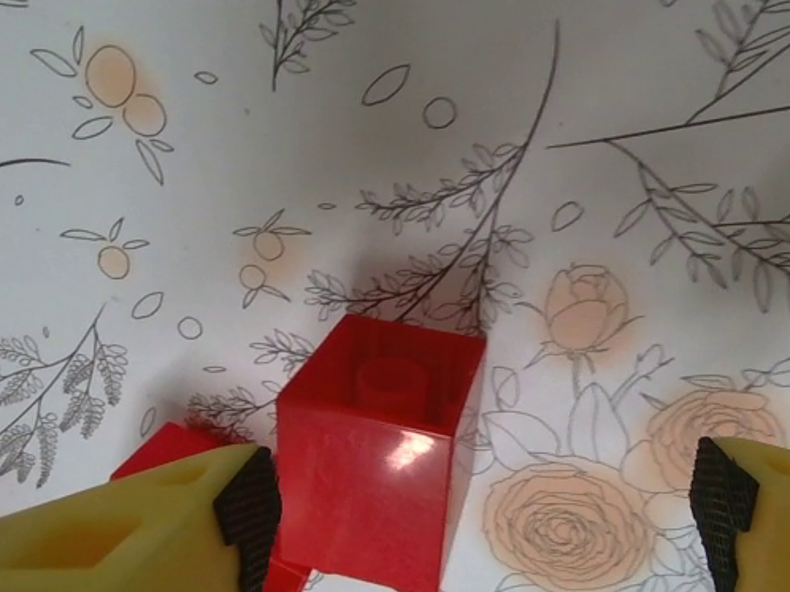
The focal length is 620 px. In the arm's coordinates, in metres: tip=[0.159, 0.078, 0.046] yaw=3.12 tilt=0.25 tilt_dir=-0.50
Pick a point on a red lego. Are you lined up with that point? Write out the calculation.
Red lego: at (368, 415)
Spot straight below the gripper: (523, 349)
Offset right in the image ≈ -0.020 m
Offset up in the image ≈ 0.004 m
Image right, in the arm's axes = (cos(yaw), sin(yaw)) = (cos(3.12), sin(3.12)) = (-1.000, 0.022)
Image up, in the arm's axes = (-sin(yaw), cos(yaw)) = (-0.022, -1.000)
Move = offset right * image right + offset up * image up = -0.020 * (-1.000, 0.022) + 0.004 * (-0.022, -1.000) = (0.020, -0.004) m
Goal = tip + move = (0.159, 0.078) + (0.020, -0.004) = (0.179, 0.074) m
Distance to move = sqrt(0.020^2 + (-0.004)^2) = 0.02040 m
Lined up (within 0.02 m)? 0.02040 >= 0.02, so no
